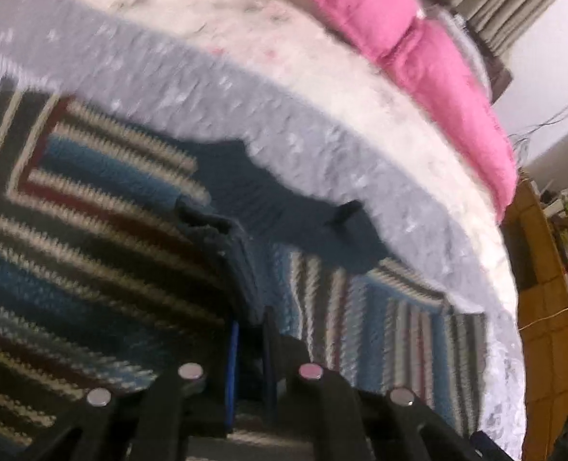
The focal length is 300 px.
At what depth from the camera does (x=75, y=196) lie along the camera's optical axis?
0.505 feet

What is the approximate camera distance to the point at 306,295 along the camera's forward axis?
20.9 cm

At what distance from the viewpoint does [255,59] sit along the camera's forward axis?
32.4 centimetres

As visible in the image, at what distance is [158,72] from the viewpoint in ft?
0.822

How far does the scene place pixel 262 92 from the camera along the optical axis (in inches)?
11.98

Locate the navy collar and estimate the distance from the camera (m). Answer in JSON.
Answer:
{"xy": [247, 187], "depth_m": 0.237}

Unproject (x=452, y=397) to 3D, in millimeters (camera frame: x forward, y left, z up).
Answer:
(240, -185, -171)

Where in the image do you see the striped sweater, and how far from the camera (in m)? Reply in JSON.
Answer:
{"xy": [30, 226], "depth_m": 0.128}

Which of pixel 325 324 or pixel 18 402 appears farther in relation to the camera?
pixel 325 324

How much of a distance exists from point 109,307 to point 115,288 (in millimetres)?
12

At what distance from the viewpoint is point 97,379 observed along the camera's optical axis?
0.116 metres

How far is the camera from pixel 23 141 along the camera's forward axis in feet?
0.462

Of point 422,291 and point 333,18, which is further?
point 333,18

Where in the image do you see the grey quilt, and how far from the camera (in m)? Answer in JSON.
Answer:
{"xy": [160, 67], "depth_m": 0.254}

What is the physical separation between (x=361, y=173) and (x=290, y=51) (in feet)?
0.674

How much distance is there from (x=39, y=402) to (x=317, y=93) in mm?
414

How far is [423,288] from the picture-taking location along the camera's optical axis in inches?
11.67

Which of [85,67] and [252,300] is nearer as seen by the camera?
[252,300]

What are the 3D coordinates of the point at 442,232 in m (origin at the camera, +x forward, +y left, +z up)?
(0.378, -0.226, -0.001)

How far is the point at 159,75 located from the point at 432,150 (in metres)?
0.542
